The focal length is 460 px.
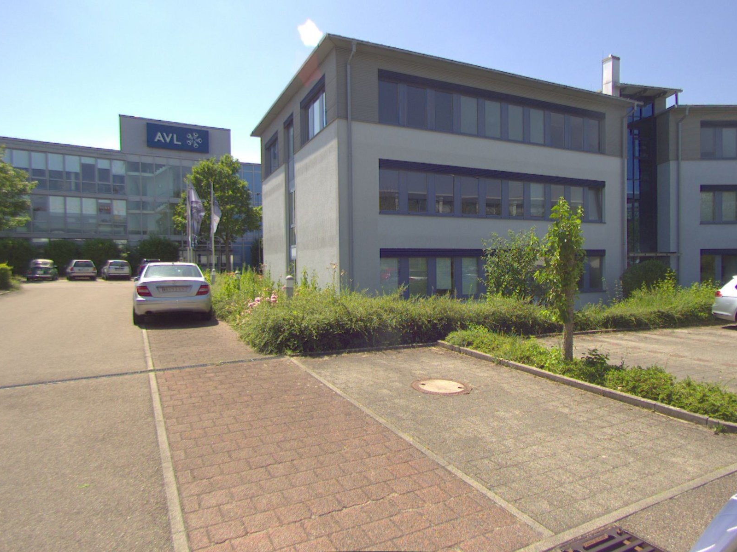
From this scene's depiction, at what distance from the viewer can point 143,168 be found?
48.4 meters

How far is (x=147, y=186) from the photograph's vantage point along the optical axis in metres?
46.4

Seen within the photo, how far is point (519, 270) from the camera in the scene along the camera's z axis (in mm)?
11927

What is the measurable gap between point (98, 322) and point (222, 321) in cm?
289

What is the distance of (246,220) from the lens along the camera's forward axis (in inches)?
1550

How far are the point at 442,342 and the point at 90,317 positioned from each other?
9364 millimetres

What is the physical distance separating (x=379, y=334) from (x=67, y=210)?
142 feet

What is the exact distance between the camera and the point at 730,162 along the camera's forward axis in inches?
901

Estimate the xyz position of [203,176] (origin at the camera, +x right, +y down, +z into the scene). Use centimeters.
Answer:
(-1386, -808, 3880)

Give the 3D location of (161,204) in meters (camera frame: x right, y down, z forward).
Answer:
(-20.35, -6.74, 45.43)

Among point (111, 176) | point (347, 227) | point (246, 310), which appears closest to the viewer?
point (246, 310)

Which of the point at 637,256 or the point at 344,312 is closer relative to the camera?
the point at 344,312

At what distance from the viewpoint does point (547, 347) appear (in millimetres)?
8261

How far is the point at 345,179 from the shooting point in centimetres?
1616

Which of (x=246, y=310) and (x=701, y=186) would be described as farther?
(x=701, y=186)

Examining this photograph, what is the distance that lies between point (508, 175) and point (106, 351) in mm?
16377

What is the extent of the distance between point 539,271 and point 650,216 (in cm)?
2257

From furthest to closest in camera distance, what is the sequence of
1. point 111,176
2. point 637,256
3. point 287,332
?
point 111,176, point 637,256, point 287,332

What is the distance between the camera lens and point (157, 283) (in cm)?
1049

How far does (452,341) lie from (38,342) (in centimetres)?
742

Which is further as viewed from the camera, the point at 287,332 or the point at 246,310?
the point at 246,310

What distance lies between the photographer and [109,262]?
114 feet

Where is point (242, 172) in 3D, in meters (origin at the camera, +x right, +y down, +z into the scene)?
(-13.35, -10.58, 48.76)
